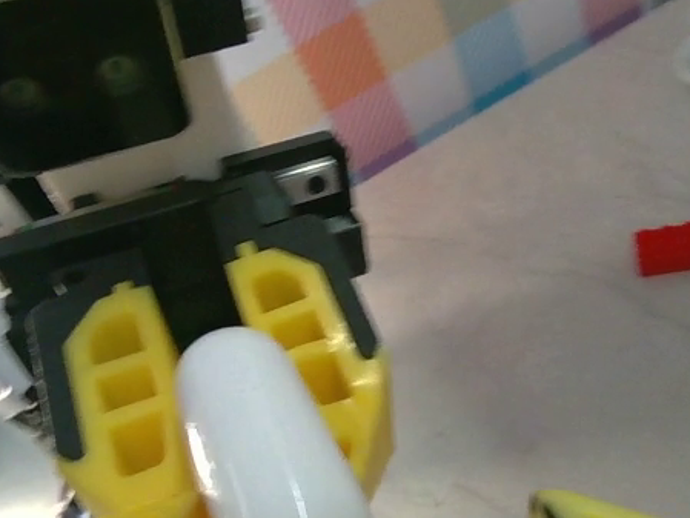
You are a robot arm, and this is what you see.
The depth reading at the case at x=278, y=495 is 8 centimetres.
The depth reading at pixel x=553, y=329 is 46 centimetres.
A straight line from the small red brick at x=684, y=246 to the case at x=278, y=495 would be 44 centimetres long.
